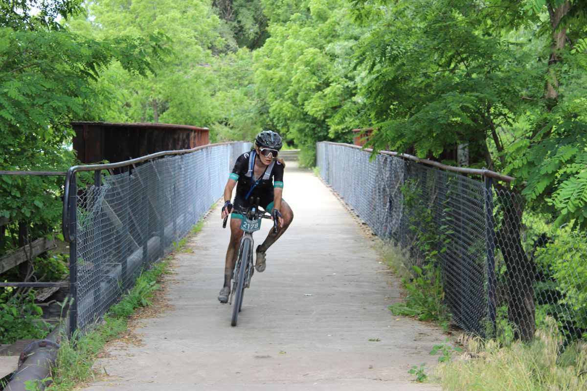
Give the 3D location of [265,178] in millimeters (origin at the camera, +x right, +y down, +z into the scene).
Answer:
(-286, -177, 14992)

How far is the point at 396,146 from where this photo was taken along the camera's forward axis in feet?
55.4

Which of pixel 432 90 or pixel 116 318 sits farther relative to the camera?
pixel 432 90

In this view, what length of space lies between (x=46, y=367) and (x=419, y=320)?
210 inches

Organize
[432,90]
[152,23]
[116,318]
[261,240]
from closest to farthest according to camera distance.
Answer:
[116,318] < [432,90] < [261,240] < [152,23]

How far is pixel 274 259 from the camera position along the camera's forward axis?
23.2 meters

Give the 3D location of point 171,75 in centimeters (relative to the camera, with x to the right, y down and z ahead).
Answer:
(-552, -543, 6669)

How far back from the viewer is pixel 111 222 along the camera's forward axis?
14.9m

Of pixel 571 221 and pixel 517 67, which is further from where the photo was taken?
pixel 517 67

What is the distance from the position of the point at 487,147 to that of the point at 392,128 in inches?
79.2

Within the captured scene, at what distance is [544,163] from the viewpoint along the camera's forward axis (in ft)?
36.7

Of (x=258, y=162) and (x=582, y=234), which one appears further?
(x=258, y=162)

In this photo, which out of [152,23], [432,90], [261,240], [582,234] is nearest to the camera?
[582,234]

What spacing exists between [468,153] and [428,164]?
36.7 inches

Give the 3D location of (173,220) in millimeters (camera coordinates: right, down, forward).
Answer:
(-2022, 416, 24828)

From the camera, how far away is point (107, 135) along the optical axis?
25547mm

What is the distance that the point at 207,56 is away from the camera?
7169 centimetres

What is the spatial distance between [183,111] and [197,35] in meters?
4.70

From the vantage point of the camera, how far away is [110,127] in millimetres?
25562

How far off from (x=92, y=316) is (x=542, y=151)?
4.32m

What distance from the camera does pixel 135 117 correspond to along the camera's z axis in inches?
2776

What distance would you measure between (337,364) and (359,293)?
20.1 ft

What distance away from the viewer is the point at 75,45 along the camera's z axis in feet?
51.8
